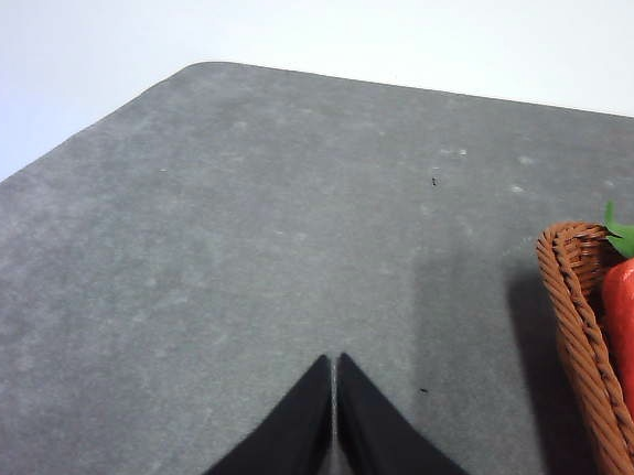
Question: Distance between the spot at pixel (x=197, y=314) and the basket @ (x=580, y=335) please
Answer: 20.8 centimeters

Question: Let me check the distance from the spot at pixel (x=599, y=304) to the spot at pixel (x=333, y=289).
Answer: 15.8 centimeters

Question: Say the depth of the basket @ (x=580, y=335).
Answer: 21.7 centimeters

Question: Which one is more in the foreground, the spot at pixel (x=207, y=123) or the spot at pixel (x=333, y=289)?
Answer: the spot at pixel (x=333, y=289)

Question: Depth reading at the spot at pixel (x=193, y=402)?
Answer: 25.3 centimeters

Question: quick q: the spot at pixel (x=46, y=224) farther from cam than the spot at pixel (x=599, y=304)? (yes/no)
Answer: yes

